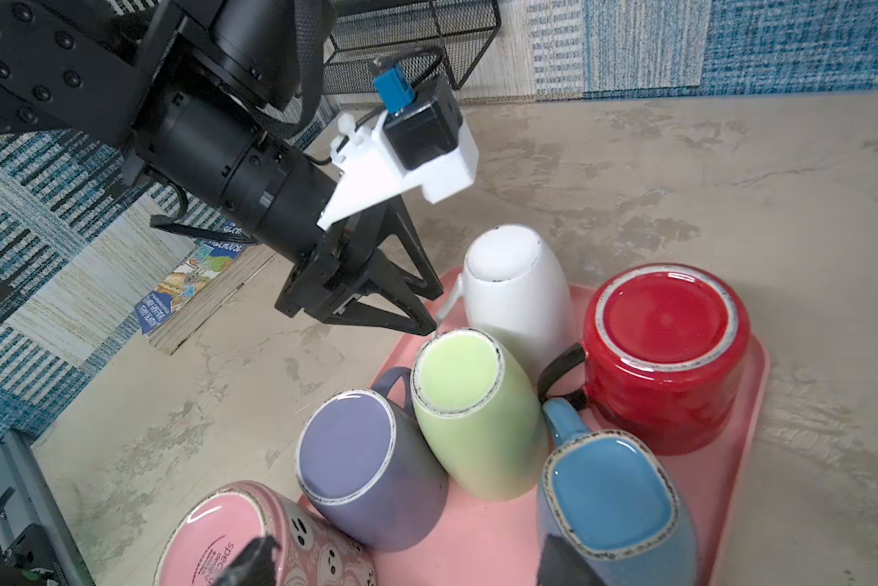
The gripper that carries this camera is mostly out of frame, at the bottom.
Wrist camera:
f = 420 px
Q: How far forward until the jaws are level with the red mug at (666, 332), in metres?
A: 0.145 metres.
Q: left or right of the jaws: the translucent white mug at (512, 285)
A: Right.
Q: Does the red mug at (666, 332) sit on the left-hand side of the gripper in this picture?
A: No.
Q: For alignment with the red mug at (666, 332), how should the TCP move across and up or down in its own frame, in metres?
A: Right 0.147 metres / down 0.022 metres.
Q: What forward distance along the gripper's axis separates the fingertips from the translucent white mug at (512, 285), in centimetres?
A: 19.4 centimetres.
